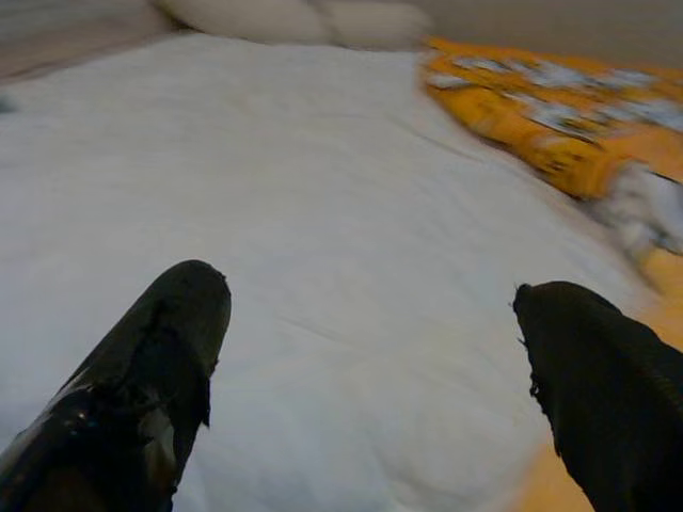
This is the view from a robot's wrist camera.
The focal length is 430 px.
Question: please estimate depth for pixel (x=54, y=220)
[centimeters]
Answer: 44.5 cm or so.

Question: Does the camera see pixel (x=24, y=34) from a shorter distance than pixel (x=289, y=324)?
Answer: No.

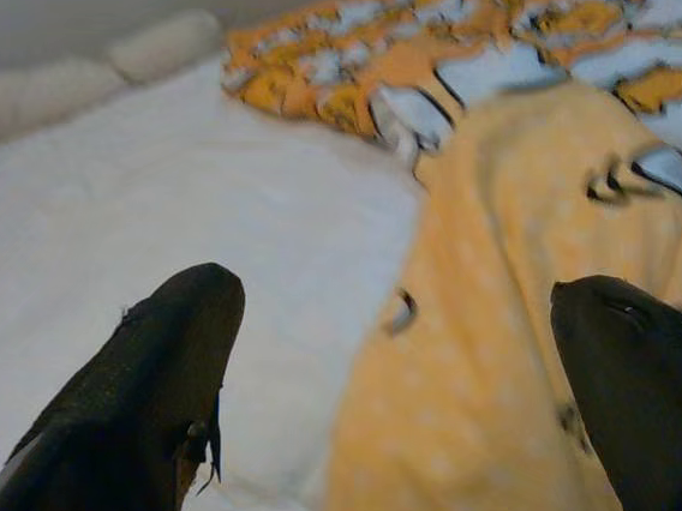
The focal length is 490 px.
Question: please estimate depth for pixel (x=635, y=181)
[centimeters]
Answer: 30.1 cm or so.

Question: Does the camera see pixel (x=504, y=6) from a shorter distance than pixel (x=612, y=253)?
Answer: No.

